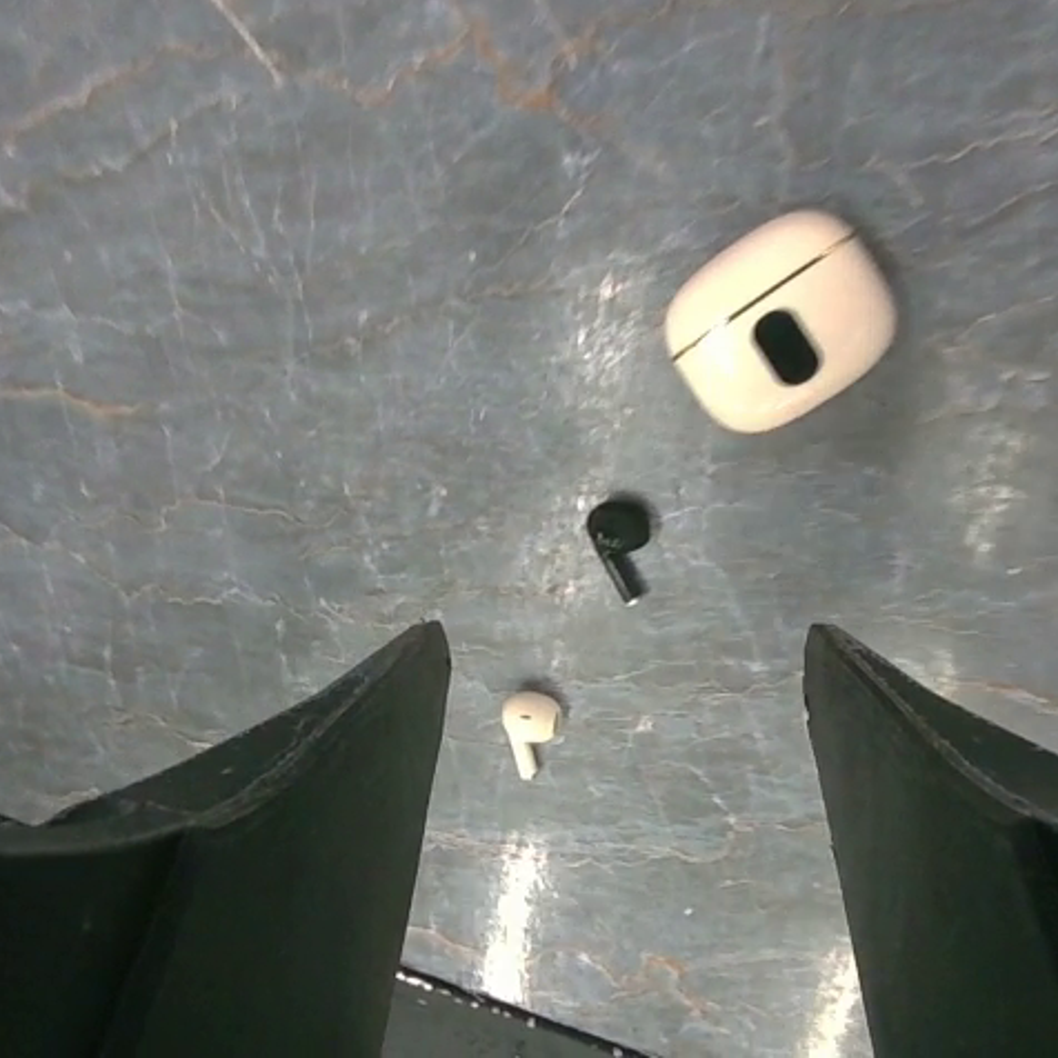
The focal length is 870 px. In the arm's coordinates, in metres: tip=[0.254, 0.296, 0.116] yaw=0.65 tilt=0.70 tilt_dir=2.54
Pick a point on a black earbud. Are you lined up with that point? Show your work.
Black earbud: at (619, 534)
Spot straight below the gripper: (721, 525)
Gap right in the picture ≈ -0.028 m
Gap up in the picture ≈ -0.002 m
Picture right, in the arm's axes = (cos(yaw), sin(yaw)) = (cos(0.65), sin(0.65)) = (0.796, 0.605)
Picture up, in the arm's axes = (-sin(yaw), cos(yaw)) = (-0.605, 0.796)
Move = gap right × picture right + gap up × picture up = -0.028 × (0.796, 0.605) + (-0.002) × (-0.605, 0.796) = (-0.021, -0.019) m
Goal = tip + move = (0.254, 0.296) + (-0.021, -0.019) = (0.233, 0.277) m
Distance to move = √((-0.021)² + (-0.019)²) = 0.028 m
Lined up (within 0.02 m)? 0.028 ≥ 0.02, so no
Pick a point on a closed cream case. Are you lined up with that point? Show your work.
Closed cream case: at (783, 323)
Spot straight below the gripper: (721, 525)
Gap right in the picture ≈ 0.018 m
Gap up in the picture ≈ 0.055 m
Picture right, in the arm's axes = (cos(yaw), sin(yaw)) = (cos(0.65), sin(0.65)) = (0.796, 0.605)
Picture up, in the arm's axes = (-sin(yaw), cos(yaw)) = (-0.605, 0.796)
Move = gap right × picture right + gap up × picture up = 0.018 × (0.796, 0.605) + 0.055 × (-0.605, 0.796) = (-0.019, 0.055) m
Goal = tip + move = (0.254, 0.296) + (-0.019, 0.055) = (0.235, 0.351) m
Distance to move = √((-0.019)² + 0.055²) = 0.058 m
Lined up (within 0.02 m)? 0.058 ≥ 0.02, so no
